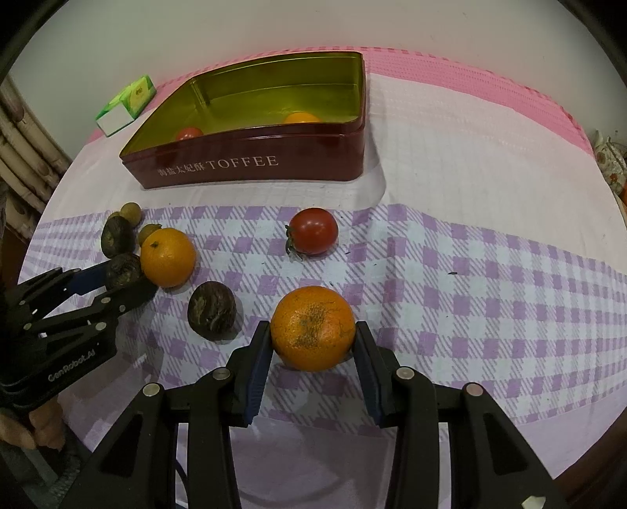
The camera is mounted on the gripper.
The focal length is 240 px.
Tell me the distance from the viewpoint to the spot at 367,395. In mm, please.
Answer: 78 millimetres
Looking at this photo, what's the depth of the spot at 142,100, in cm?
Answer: 32.7 centimetres
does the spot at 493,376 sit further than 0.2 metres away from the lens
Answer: no
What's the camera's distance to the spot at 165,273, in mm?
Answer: 133 millimetres
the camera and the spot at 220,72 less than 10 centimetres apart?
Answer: no
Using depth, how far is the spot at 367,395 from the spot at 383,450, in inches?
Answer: 2.4 inches
